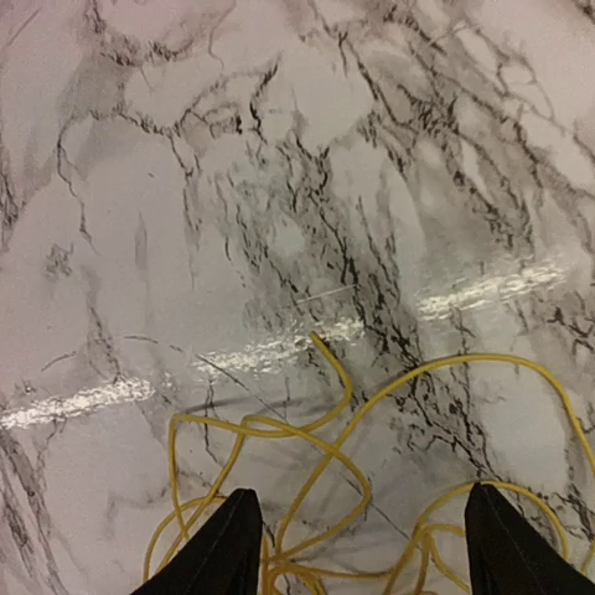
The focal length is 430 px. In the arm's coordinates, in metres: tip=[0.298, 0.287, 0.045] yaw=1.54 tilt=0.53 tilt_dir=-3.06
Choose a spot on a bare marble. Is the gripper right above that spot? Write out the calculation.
Bare marble: at (415, 180)
Spot straight below the gripper: (370, 466)
Error right in the image ≈ 0.015 m
Error up in the image ≈ 0.091 m
Image right, in the arm's axes = (cos(yaw), sin(yaw)) = (cos(1.54), sin(1.54)) = (0.031, 1.000)
Image up, in the arm's axes = (-sin(yaw), cos(yaw)) = (-1.000, 0.031)
Move = error right × image right + error up × image up = 0.015 × (0.031, 1.000) + 0.091 × (-1.000, 0.031) = (-0.091, 0.018) m
Goal = tip + move = (0.298, 0.287) + (-0.091, 0.018) = (0.207, 0.305) m
Distance to move = √((-0.091)² + 0.018²) = 0.093 m
Lined up (within 0.02 m)? 0.093 ≥ 0.02, so no
